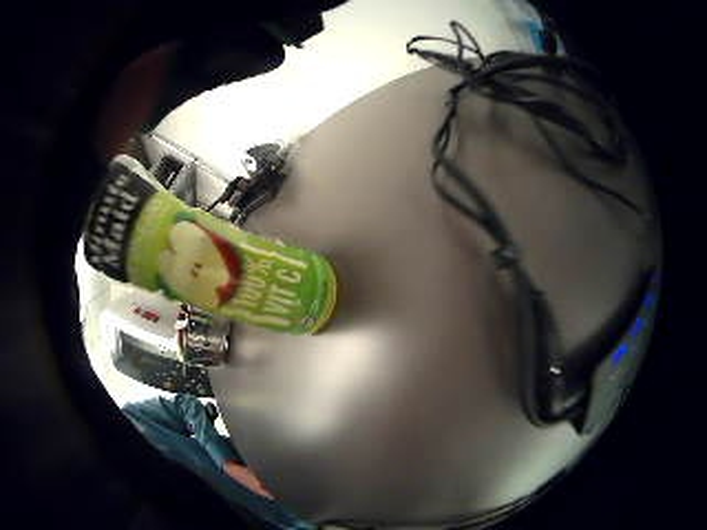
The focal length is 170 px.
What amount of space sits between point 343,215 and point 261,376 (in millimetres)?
175

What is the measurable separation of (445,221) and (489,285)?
0.04 metres

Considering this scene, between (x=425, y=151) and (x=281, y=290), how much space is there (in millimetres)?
134

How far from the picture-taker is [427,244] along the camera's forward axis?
0.08 meters

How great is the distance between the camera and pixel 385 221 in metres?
0.11

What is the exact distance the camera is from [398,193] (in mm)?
109

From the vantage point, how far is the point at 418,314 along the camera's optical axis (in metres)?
0.07

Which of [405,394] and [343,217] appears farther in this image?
[343,217]

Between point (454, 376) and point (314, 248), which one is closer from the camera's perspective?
point (454, 376)

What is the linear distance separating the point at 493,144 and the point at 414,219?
7.5 centimetres

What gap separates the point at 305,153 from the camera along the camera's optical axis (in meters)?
0.28

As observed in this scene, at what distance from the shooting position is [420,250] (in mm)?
85

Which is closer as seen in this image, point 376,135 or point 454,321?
point 454,321

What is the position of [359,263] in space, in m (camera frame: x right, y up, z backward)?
(0.000, -0.006, -0.108)

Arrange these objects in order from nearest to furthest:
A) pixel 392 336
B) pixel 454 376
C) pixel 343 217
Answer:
pixel 454 376, pixel 392 336, pixel 343 217

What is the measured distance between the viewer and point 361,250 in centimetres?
11.2

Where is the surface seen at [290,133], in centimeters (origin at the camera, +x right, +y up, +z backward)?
(-19.7, 35.2, -39.0)

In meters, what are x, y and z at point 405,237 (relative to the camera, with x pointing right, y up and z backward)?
(0.027, 0.010, -0.094)

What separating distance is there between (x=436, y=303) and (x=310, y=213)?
6.01 inches

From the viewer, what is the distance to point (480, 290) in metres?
0.06

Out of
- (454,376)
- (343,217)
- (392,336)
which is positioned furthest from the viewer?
(343,217)

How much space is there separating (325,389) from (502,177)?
16.1 cm

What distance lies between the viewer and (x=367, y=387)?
0.07 meters
